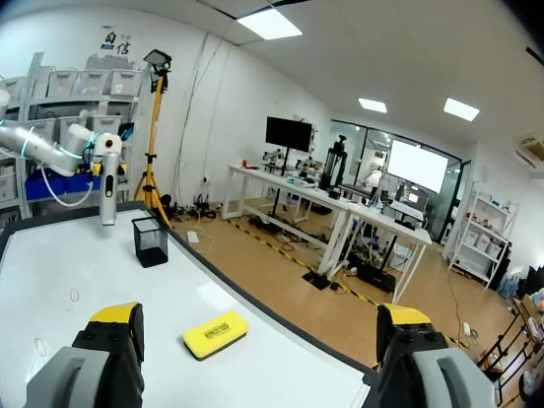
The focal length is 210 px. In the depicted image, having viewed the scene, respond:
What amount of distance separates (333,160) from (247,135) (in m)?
1.81

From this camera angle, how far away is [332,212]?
4110 mm

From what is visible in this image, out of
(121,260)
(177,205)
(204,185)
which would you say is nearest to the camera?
(121,260)

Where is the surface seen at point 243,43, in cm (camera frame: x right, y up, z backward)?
(-38.4, 248.2, -248.4)

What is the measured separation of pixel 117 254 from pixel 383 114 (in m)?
5.64

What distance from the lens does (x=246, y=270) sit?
179.5 cm

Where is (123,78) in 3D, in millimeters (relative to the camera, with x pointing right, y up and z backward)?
(-1213, 1093, -1172)

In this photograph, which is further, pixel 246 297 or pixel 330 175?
pixel 330 175

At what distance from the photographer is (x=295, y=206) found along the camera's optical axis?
403.4 centimetres

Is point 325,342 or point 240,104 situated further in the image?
point 240,104

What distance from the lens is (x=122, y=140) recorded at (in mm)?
1507

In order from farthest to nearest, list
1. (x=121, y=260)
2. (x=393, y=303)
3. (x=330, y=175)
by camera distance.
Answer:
1. (x=330, y=175)
2. (x=393, y=303)
3. (x=121, y=260)

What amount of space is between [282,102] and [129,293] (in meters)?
4.19

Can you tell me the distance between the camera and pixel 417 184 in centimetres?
166.8

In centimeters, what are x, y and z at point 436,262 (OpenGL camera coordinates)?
(304.3, -100.1, -282.4)

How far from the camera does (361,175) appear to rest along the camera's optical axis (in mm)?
5268

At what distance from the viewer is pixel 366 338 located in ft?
3.90

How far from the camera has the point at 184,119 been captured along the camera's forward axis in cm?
241.4

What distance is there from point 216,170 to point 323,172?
2.16 metres

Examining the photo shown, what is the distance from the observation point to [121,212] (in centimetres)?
63.2

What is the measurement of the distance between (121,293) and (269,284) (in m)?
1.48

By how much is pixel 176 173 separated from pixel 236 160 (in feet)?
3.56

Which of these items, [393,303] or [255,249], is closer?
[393,303]
